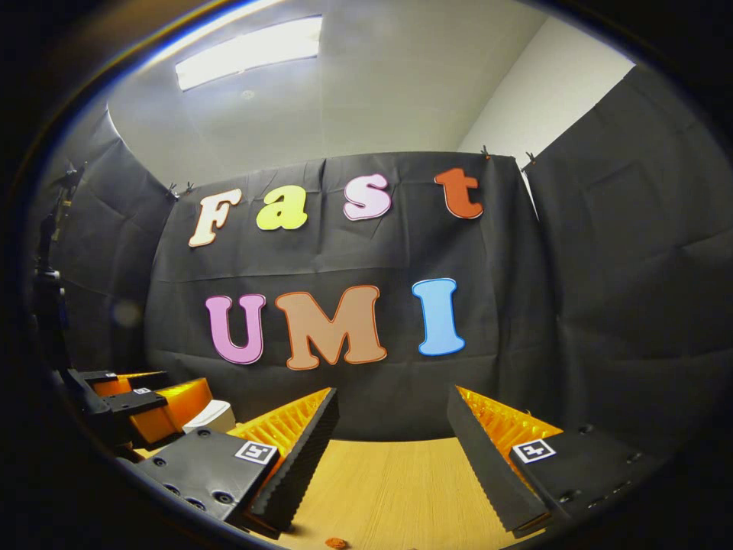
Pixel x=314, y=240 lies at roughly 35.6 inches from the camera.
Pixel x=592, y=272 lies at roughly 22.4 inches from the camera.
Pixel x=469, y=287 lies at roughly 30.4 inches from the camera.
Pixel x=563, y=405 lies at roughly 22.4 inches from the camera.
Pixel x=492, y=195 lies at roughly 34.5 inches from the camera.
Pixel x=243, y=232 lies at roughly 37.4 inches from the camera.
